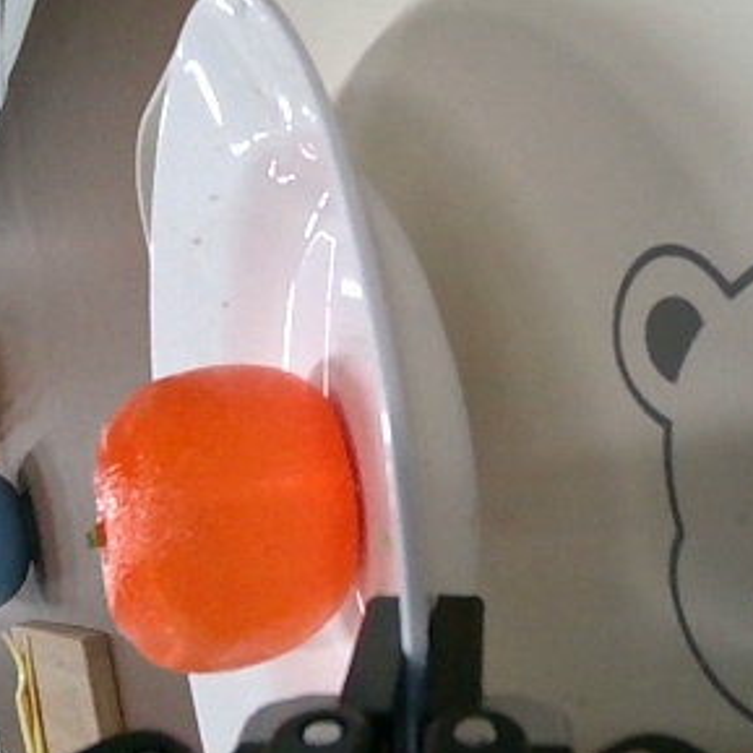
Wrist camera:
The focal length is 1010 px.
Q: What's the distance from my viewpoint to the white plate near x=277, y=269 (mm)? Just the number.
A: 272
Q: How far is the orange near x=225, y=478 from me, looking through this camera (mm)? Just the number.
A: 230
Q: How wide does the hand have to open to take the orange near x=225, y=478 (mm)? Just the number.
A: 60
